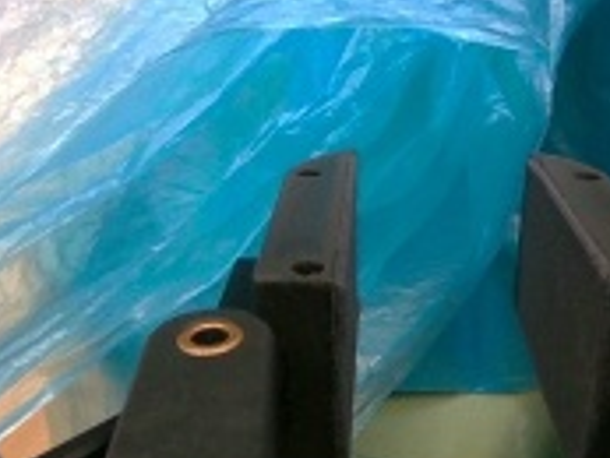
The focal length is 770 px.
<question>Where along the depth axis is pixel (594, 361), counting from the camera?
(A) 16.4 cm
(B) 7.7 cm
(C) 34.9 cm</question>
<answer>B</answer>
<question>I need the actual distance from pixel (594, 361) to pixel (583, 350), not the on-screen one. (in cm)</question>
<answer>0.3 cm</answer>
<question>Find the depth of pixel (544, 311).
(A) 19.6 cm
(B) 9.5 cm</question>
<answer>B</answer>
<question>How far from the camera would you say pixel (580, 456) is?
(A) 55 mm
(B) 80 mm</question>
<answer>B</answer>
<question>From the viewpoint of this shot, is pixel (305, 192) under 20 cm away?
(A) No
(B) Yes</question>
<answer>B</answer>
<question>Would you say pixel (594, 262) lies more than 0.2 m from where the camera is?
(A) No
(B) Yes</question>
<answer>A</answer>
